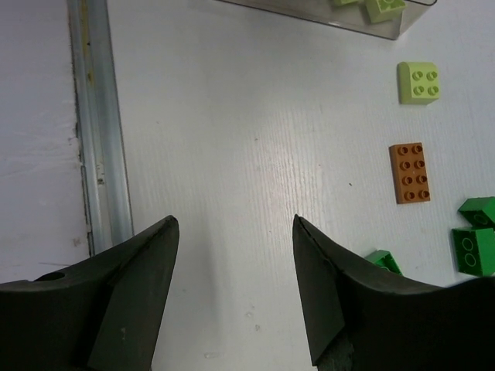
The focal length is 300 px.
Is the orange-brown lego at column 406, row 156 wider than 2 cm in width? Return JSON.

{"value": true}

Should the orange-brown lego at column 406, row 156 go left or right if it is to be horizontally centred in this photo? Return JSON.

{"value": "left"}

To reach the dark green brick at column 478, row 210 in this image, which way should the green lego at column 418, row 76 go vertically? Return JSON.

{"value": "down"}

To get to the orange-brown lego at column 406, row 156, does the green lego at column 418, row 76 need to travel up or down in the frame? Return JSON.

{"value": "down"}

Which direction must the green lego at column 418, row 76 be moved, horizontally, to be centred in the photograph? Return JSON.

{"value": "left"}

